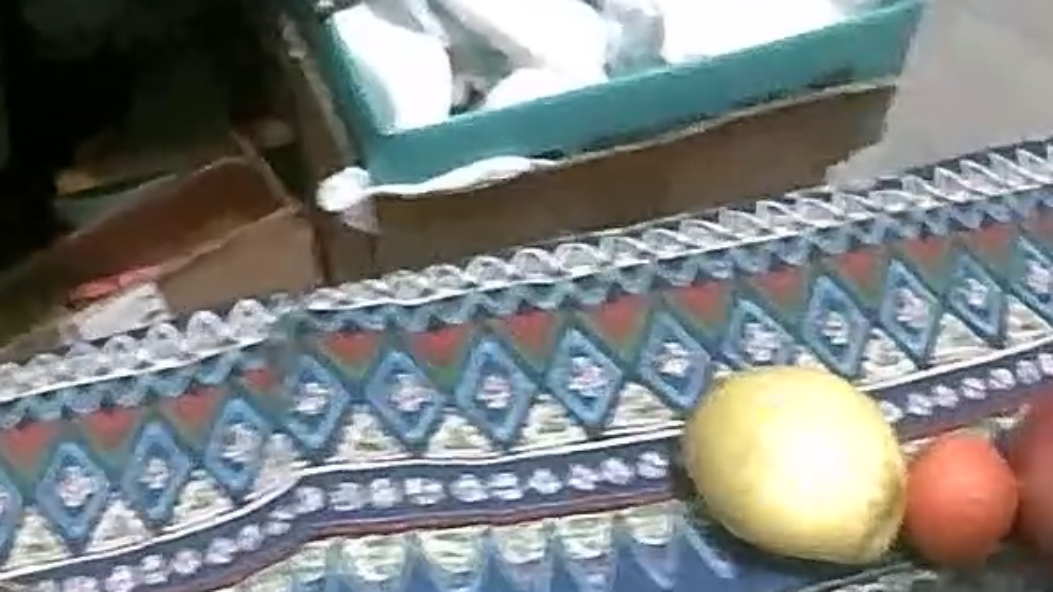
How wide do my fingers need to spread to hold the yellow fruit at (790, 458)? 7.4cm
